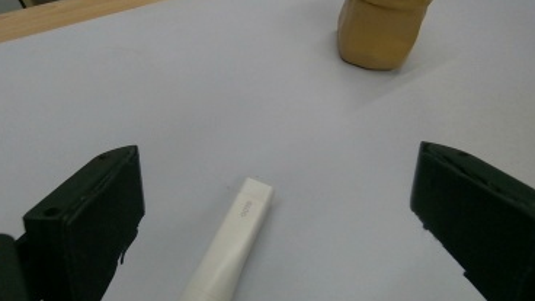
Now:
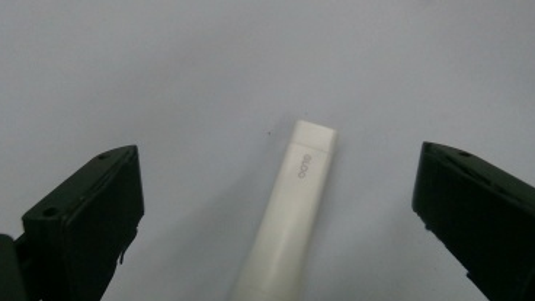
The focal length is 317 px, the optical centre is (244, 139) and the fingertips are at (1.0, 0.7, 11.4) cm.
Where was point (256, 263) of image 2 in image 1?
[203, 270]
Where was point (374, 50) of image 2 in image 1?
[312, 137]
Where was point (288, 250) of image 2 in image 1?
[229, 266]
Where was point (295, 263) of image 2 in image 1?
[231, 276]
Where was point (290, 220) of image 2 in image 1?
[232, 244]
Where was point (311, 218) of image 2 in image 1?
[247, 246]
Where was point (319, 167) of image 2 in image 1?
[257, 211]
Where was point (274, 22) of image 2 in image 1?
[243, 110]
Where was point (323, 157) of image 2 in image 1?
[261, 204]
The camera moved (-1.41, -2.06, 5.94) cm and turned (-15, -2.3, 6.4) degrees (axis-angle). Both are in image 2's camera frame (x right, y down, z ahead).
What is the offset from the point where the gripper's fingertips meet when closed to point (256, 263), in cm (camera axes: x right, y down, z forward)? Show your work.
In image 1: (203, 270)
Lens distortion: small
With the camera's turn undone = (203, 270) rotated by (15, 2.3, -6.4) degrees = (228, 183)
Disparity in y = 183 - 263 = -80 px
Pixels from centre = 183 - 139 = 44 px
Depth = (focal length * move down - pixels from centre * move ahead) / disparity = (317 * (-2.06) - 44 * 5.94) / (-80) = (-653.02 - 261.36) / (-80) = -914.38 / (-80) = 11.4 cm
Right of the camera = (x - centre x) * depth / focal length = (256 - 244) * 11.4 / 317 = 0.4 cm
Down from the camera = (y - centre y) * depth / focal length = (263 - 139) * 11.4 / 317 = 4.5 cm
Offset = (right, down, depth) - fingertips = (0.4, 4.5, 11.4) - (1.0, 0.7, 11.4) = (-0.6, 3.8, 0.0) cm
Between the fingers? no
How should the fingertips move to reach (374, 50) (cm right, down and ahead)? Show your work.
In image 1: (312, 137)
Lens distortion: small
With the camera's turn undone = (312, 137) rotated by (15, 2.3, -6.4) degrees = (323, 43)
Disparity in x = 323 - 374 = -51 px
Pixels from centre = 323 - 244 = 79 px
Depth = (focal length * move right - pixels from centre * move ahead) / disparity = (317 * (-1.41) - 79 * 5.94) / (-51) = (-446.97 - 469.26) / (-51) = -916.23 / (-51) = 18.0 cm
Right of the camera = (x - centre x) * depth / focal length = (374 - 244) * 18.0 / 317 = 7.4 cm
Down from the camera = (y - centre y) * depth / focal length = (50 - 139) * 18.0 / 317 = -5.1 cm
Offset = (right, down, depth) - fingertips = (7.4, -5.1, 18.0) - (1.0, 0.7, 11.4) = (6.4, -5.8, 6.6) cm
Between the fingers? no
